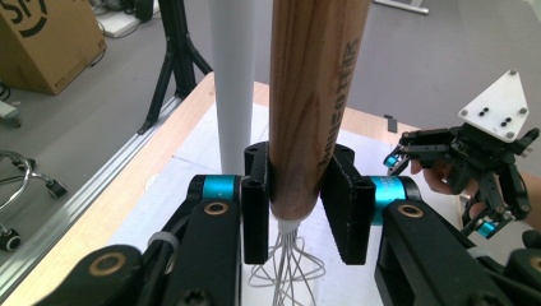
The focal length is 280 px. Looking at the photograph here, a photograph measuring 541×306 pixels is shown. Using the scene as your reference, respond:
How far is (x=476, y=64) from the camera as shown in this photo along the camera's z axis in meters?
1.992

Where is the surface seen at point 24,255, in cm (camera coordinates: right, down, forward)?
(-83.8, 35.0, 93.8)

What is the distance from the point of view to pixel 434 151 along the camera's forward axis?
343mm

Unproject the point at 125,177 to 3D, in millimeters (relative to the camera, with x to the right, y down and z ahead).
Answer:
(-251, 43, 477)

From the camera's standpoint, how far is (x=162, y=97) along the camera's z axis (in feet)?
4.330

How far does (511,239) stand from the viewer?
1128 millimetres

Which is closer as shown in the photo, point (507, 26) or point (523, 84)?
point (523, 84)

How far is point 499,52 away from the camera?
6.996 feet

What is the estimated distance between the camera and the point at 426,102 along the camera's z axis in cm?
165.5

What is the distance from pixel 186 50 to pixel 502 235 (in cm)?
157.6

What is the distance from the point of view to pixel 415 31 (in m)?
2.236

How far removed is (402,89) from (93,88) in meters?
1.790

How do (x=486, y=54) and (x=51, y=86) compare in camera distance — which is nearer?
(x=51, y=86)

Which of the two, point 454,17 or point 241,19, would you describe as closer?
point 241,19

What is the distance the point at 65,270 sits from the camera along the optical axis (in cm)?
37.4

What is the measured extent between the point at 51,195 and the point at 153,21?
4.756 feet

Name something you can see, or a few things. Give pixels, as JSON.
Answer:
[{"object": "whisk", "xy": [311, 109]}]

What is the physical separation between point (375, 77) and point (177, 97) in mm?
1224
